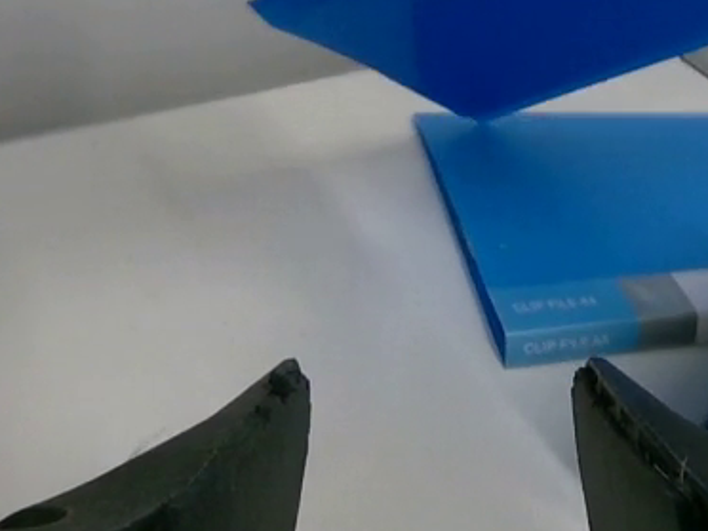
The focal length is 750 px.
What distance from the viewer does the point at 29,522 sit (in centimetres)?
7.8

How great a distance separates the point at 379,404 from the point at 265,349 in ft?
0.231

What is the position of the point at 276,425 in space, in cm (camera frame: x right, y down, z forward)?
(-1.2, 2.5, 12.2)

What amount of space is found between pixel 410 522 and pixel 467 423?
0.211 ft

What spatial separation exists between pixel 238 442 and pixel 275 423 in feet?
0.056

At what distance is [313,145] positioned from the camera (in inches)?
21.63

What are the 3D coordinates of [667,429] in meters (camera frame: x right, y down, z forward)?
(0.043, 0.023, 0.099)

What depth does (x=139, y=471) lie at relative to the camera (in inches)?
3.75

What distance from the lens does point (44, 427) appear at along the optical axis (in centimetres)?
37.7

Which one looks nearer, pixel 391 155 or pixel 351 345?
pixel 351 345

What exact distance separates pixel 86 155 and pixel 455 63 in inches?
10.16

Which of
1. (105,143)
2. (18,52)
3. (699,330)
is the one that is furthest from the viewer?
(18,52)

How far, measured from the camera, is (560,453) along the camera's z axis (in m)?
0.382

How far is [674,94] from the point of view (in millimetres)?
647

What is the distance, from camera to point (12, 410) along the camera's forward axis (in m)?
0.383

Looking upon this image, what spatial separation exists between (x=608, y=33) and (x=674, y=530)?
0.364 metres

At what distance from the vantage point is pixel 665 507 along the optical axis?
3.30 inches

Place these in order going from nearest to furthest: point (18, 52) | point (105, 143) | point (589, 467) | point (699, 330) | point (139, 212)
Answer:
point (589, 467) < point (699, 330) < point (139, 212) < point (105, 143) < point (18, 52)

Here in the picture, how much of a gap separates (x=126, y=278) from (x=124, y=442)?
4.27 inches

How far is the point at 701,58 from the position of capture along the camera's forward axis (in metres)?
0.744

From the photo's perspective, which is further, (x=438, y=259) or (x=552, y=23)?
(x=438, y=259)

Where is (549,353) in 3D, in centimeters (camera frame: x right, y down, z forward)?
(11.2, 5.0, 42.0)

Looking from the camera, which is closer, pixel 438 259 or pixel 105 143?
pixel 438 259
